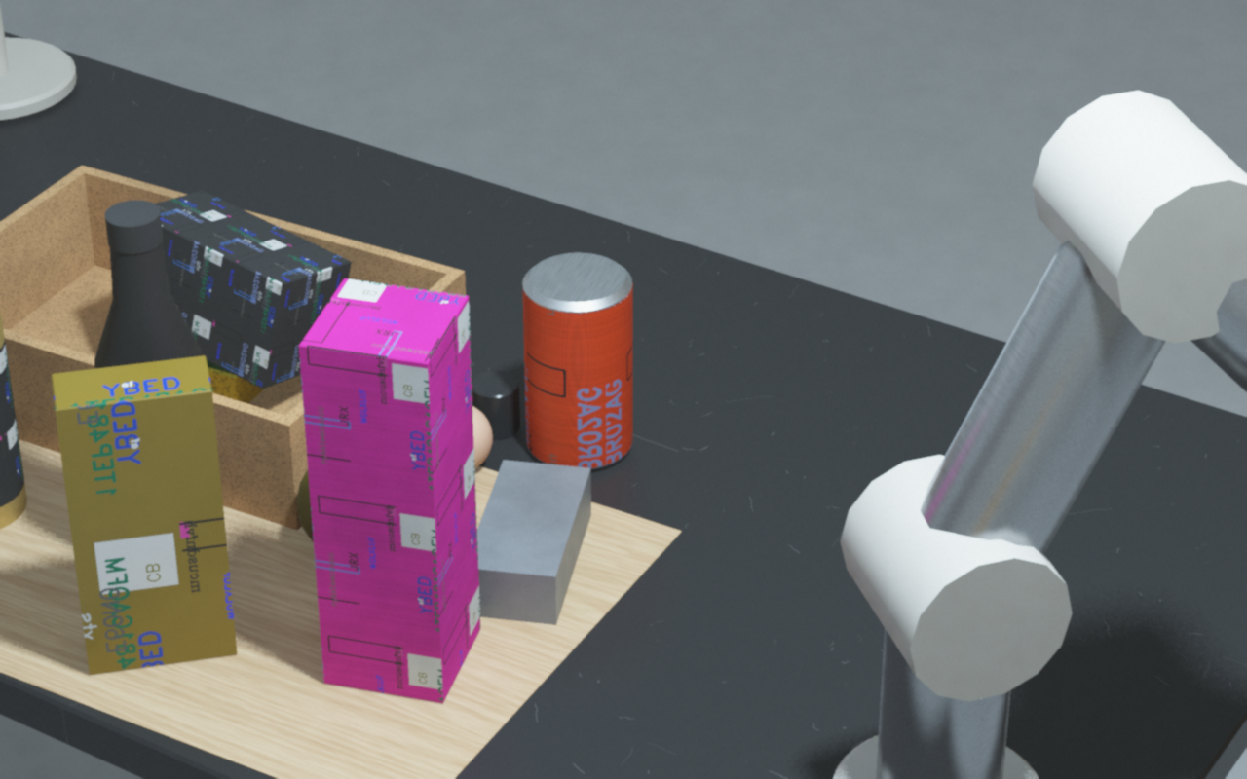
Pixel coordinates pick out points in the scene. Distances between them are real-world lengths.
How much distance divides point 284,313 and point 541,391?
166 mm

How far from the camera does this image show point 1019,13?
374.0 centimetres

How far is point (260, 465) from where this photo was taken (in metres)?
1.72

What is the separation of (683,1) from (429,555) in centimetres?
231.1

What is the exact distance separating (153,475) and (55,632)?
15.0cm

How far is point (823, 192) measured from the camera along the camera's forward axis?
334.5 centimetres

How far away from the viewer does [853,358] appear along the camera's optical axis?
1897 mm

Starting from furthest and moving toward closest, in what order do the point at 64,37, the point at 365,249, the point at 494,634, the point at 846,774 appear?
the point at 64,37, the point at 365,249, the point at 494,634, the point at 846,774

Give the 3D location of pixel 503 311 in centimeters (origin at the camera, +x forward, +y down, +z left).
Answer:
(194.8, -5.2, 8.0)

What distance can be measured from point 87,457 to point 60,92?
717mm

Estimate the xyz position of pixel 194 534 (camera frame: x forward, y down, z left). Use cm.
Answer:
(158.5, 7.9, 23.4)

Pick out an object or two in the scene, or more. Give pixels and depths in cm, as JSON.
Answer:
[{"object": "cylinder", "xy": [498, 402], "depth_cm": 180.2}]

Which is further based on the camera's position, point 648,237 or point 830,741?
point 648,237

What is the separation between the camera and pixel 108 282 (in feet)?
6.47

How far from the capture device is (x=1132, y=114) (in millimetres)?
1332

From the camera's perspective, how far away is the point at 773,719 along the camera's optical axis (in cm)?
158.9

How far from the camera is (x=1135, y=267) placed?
4.229ft

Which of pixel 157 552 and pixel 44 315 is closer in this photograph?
pixel 157 552
